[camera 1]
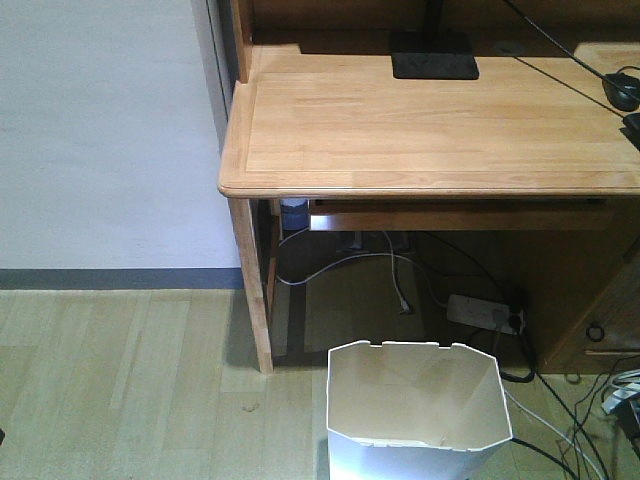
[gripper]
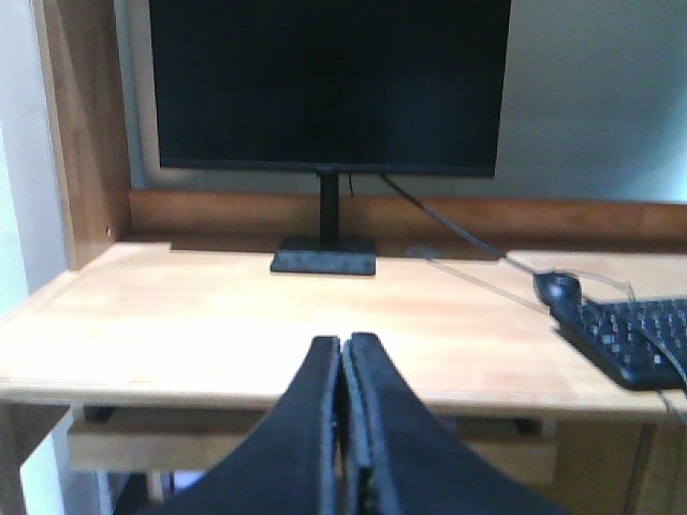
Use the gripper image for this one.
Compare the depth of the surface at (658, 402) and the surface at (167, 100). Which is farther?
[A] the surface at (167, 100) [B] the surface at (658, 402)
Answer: A
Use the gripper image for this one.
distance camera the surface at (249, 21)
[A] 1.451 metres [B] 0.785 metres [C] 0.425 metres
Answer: B
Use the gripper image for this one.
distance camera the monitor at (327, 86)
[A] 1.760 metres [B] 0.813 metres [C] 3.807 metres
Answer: B
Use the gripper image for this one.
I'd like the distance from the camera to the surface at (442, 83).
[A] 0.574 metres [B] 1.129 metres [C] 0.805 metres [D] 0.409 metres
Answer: C
